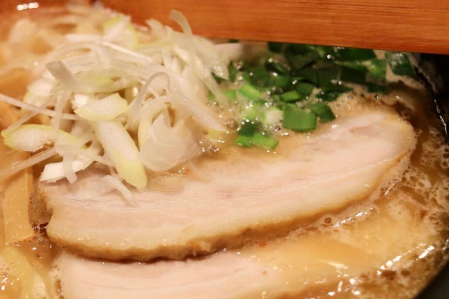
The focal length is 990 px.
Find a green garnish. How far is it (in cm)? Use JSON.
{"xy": [303, 85], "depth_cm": 28.4}
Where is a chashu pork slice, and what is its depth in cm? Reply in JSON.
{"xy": [248, 269], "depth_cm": 24.0}
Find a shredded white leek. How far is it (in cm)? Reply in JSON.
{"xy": [118, 97], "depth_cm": 26.8}
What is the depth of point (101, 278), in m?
0.242
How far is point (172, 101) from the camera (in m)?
0.268
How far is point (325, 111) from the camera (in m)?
0.277
